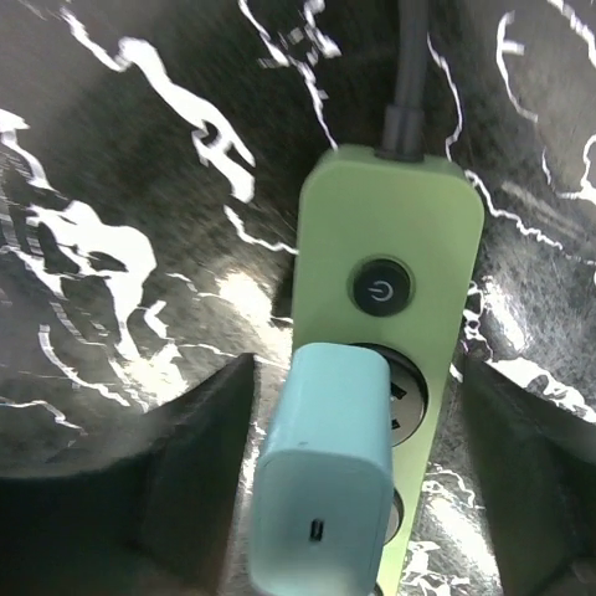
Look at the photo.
> If the socket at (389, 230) is the target, which direction of camera turn would correct the aim, left or right?
right
> If the socket were pushed directly away from the centre of the photo, which way would it move in the image, right or left?
right
> If the photo were a map with north at the top, would the light-blue plug be north of the socket?
no
